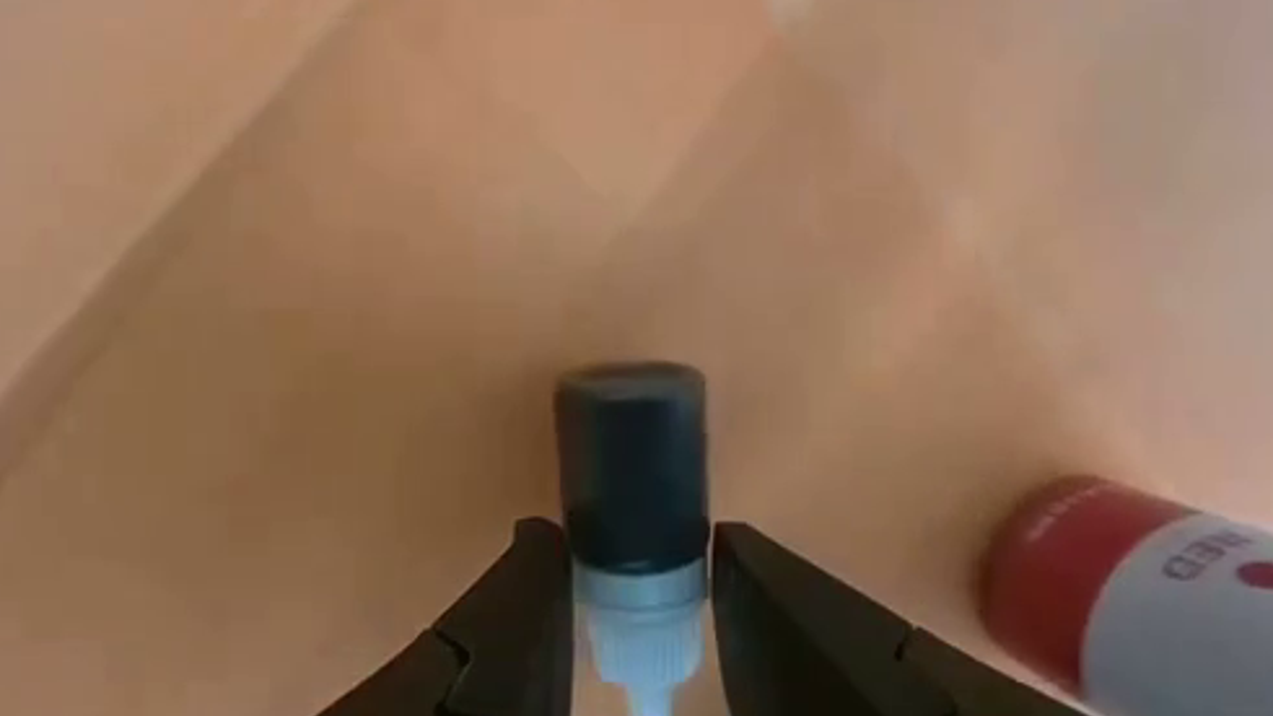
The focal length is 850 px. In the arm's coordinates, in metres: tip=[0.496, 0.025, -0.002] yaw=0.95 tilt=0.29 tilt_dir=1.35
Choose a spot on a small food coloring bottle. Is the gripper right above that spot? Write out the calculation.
Small food coloring bottle: at (633, 520)
Going straight down, the gripper lands at: (645, 552)
Gap right in the picture ≈ -0.006 m
Gap up in the picture ≈ 0.008 m
Picture right, in the arm's axes = (cos(yaw), sin(yaw)) = (cos(0.95), sin(0.95)) = (0.582, 0.813)
Picture up, in the arm's axes = (-sin(yaw), cos(yaw)) = (-0.813, 0.582)
Move = gap right × picture right + gap up × picture up = -0.006 × (0.582, 0.813) + 0.008 × (-0.813, 0.582) = (-0.010, 0.000) m
Goal = tip + move = (0.496, 0.025) + (-0.010, 0.000) = (0.486, 0.025) m
Distance to move = √((-0.010)² + 0.000²) = 0.010 m
Lined up (within 0.02 m)? 0.010 < 0.02, so yes
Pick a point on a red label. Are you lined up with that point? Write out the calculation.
Red label: at (1183, 616)
Going straight down, the gripper lands at: (645, 552)
Gap right in the picture ≈ 0.063 m
Gap up in the picture ≈ -0.007 m
Picture right, in the arm's axes = (cos(yaw), sin(yaw)) = (cos(0.95), sin(0.95)) = (0.582, 0.813)
Picture up, in the arm's axes = (-sin(yaw), cos(yaw)) = (-0.813, 0.582)
Move = gap right × picture right + gap up × picture up = 0.063 × (0.582, 0.813) + (-0.007) × (-0.813, 0.582) = (0.042, 0.047) m
Goal = tip + move = (0.496, 0.025) + (0.042, 0.047) = (0.538, 0.072) m
Distance to move = √(0.042² + 0.047²) = 0.063 m
Lined up (within 0.02 m)? 0.063 ≥ 0.02, so no
